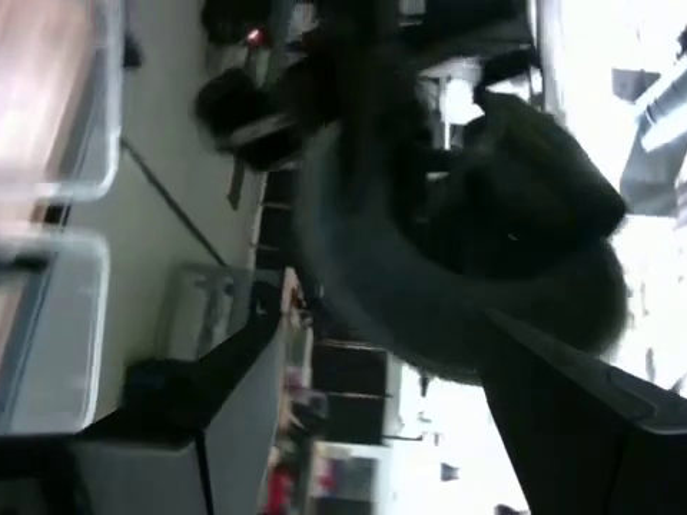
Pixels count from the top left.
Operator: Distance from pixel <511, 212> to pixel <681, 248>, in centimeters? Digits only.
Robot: 290.6
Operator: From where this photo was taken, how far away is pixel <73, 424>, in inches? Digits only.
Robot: 17.0
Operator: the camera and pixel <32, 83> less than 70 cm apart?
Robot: yes
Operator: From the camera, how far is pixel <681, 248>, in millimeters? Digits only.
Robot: 2529
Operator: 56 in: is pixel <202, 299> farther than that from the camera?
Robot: yes
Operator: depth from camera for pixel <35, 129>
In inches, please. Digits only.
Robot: 20.8
